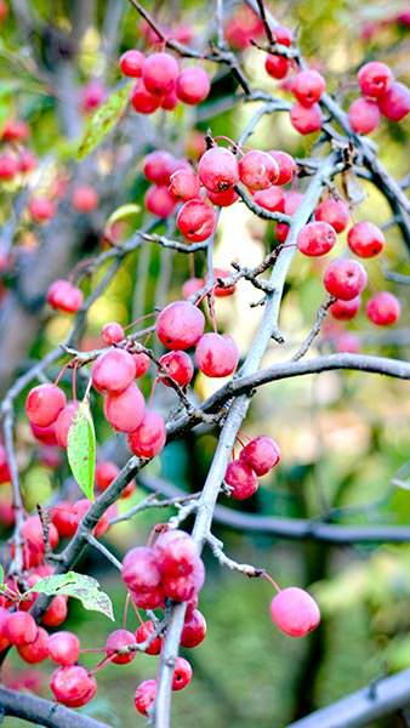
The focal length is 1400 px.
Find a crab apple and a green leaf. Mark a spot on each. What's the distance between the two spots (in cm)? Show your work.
Crab apple: at (295, 612), depth ~ 56.5 cm
Green leaf: at (83, 449), depth ~ 57.7 cm
Difference across the image ~ 10.8 cm
Depth difference = 57.7 - 56.5 = 1.2 cm
Straight-line distance = sqrt(difference across the image**2 + depth difference**2) = sqrt(10.8**2 + 1.2**2) = 10.9 cm
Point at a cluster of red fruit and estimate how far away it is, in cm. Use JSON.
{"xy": [163, 81], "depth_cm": 76.5}
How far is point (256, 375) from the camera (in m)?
0.540
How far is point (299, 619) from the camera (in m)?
0.564
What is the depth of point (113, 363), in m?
0.546
